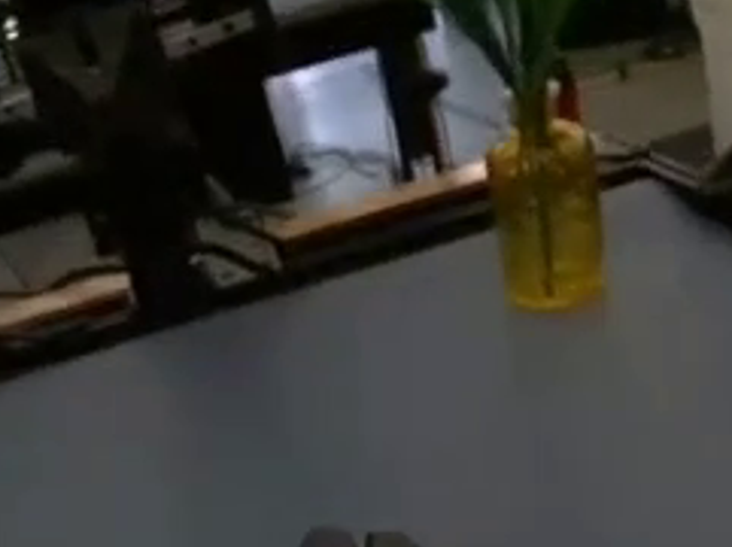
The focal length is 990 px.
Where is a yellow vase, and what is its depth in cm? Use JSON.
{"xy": [551, 214], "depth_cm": 57.3}
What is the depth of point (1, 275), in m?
1.08
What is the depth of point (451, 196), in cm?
78.7
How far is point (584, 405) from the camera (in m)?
0.49
